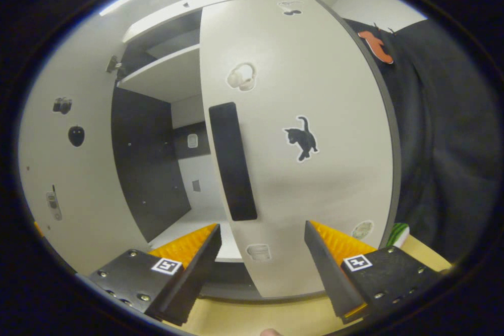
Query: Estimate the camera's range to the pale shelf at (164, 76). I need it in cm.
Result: 29.1 cm.
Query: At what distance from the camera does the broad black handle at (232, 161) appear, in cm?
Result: 16.8 cm.
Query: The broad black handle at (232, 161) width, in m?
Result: 0.031 m.
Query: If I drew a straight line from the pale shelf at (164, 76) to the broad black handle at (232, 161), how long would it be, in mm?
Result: 328 mm.
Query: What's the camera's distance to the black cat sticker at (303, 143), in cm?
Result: 19.3 cm.
